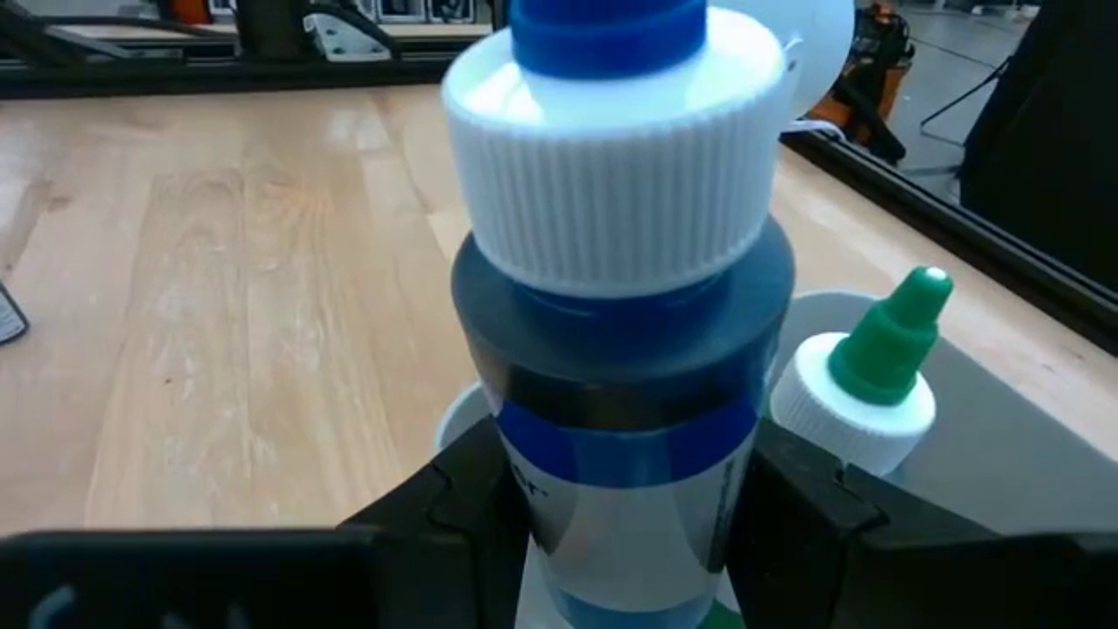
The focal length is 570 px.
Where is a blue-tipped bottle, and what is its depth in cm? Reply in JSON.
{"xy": [615, 98], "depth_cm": 4.3}
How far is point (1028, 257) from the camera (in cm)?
32.3
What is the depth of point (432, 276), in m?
0.285
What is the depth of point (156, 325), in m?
0.239
